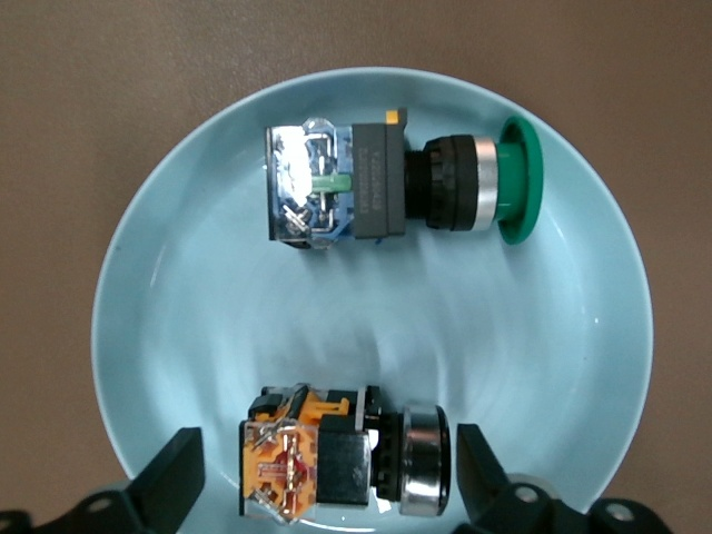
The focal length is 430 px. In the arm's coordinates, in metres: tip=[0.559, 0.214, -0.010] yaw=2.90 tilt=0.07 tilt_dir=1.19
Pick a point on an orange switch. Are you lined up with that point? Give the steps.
Orange switch: pixel (334, 456)
Going straight down, the gripper lands at: (332, 434)
Offset right in the picture ≈ 0.003 m
Offset up in the picture ≈ 0.009 m, after correcting for the viewing angle (in raw pixels, the point is below the landing spot)
Picture right, in the arm's axes = (cos(yaw), sin(yaw)) = (cos(2.90), sin(2.90)) = (-0.971, 0.239)
Picture up, in the arm's axes = (-sin(yaw), cos(yaw)) = (-0.239, -0.971)
Move = offset right × picture right + offset up × picture up = 0.003 × (-0.971, 0.239) + 0.009 × (-0.239, -0.971) = (-0.005, -0.008) m
New position = tip + move = (0.559, 0.214) + (-0.005, -0.008) = (0.554, 0.206) m
Distance to move = √((-0.005)² + (-0.008)²) = 0.009 m
Lined up (within 0.02 m)? 0.009 < 0.02, so yes
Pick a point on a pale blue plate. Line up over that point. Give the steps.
Pale blue plate: pixel (167, 267)
Going straight down, the gripper lands at: (332, 434)
Offset right in the picture ≈ -0.056 m
Offset up in the picture ≈ 0.067 m
Picture right, in the arm's axes = (cos(yaw), sin(yaw)) = (cos(2.90), sin(2.90)) = (-0.971, 0.239)
Picture up, in the arm's axes = (-sin(yaw), cos(yaw)) = (-0.239, -0.971)
Move = offset right × picture right + offset up × picture up = -0.056 × (-0.971, 0.239) + 0.067 × (-0.239, -0.971) = (0.038, -0.078) m
New position = tip + move = (0.559, 0.214) + (0.038, -0.078) = (0.597, 0.136) m
Distance to move = √(0.038² + (-0.078)²) = 0.087 m
Lined up before moving (within 0.02 m)? 0.087 ≥ 0.02, so no
